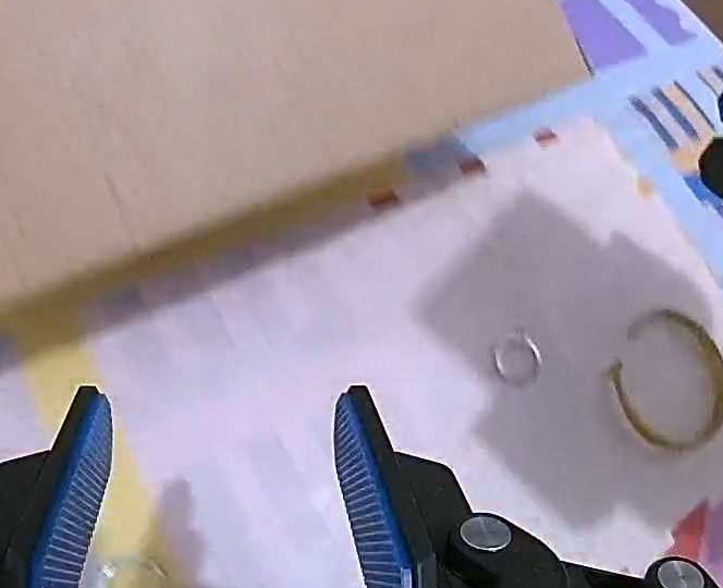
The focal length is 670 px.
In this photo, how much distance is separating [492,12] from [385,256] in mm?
109

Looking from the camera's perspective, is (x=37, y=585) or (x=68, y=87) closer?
(x=37, y=585)

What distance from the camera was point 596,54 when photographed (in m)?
0.38

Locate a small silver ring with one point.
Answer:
[132,575]

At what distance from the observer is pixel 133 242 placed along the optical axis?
17.7cm

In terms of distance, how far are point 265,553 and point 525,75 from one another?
192mm

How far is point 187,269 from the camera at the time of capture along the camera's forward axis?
262 millimetres

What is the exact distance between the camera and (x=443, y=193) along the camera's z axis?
0.30 metres

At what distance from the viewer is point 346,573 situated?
0.22m

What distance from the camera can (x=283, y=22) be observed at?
0.19m

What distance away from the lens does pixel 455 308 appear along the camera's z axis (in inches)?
10.94

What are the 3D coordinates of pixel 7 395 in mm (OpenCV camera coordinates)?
(-130, 40, 223)

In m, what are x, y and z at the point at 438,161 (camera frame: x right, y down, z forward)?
(0.037, -0.061, 0.312)

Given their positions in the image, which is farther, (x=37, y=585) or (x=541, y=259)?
(x=541, y=259)

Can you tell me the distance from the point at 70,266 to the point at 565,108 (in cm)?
27.9

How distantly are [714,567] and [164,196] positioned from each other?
0.874 ft

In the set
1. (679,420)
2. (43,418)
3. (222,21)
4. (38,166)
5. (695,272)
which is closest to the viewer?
(38,166)

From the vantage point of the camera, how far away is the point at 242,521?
0.22 meters
